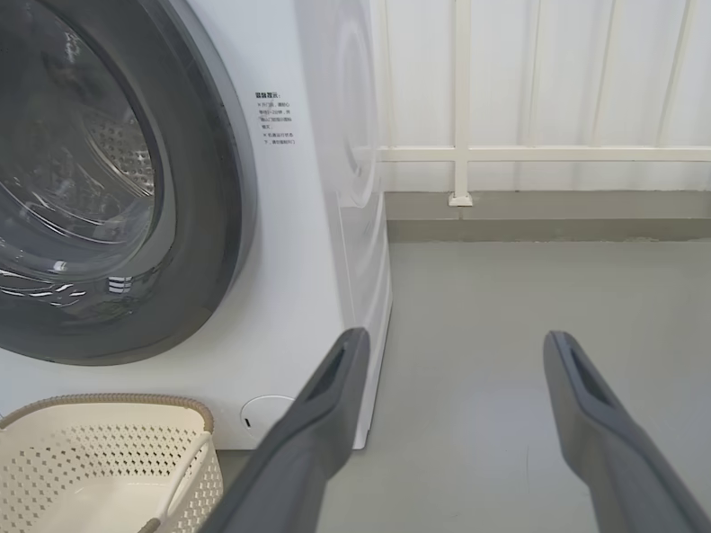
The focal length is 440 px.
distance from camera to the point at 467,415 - 65.2 centimeters
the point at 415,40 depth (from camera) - 107.7 centimeters
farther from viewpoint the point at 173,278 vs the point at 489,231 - the point at 489,231
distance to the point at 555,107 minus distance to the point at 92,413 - 48.0 centimeters
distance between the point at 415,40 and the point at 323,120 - 78.4 centimeters
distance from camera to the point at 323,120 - 43.7 centimeters
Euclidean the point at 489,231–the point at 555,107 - 37.8 centimeters
